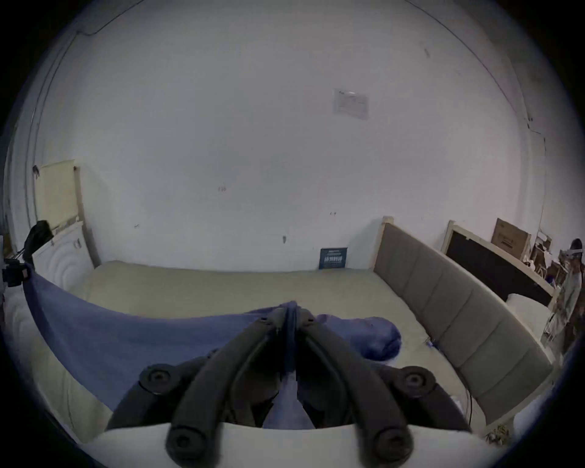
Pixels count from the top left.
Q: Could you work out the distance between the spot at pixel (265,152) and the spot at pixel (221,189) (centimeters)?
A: 29.1 centimeters
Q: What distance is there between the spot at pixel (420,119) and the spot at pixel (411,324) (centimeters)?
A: 122.1 centimeters
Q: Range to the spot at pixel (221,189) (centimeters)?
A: 83.1 centimeters
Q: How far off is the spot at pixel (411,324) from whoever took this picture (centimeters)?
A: 54.6 centimeters
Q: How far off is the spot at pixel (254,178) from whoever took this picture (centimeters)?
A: 83.6 centimeters
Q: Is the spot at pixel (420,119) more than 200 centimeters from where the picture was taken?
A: nope
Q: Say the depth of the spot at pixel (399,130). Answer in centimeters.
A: 80.5 centimeters
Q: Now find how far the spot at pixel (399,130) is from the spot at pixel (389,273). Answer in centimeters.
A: 86.3 centimeters
